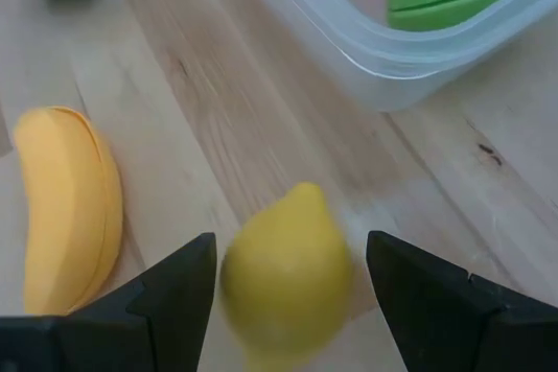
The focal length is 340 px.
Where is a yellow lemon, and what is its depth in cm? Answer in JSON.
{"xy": [287, 272], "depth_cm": 9.6}
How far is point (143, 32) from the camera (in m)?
0.18
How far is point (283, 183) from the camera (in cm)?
14.5
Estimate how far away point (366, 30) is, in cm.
8.0
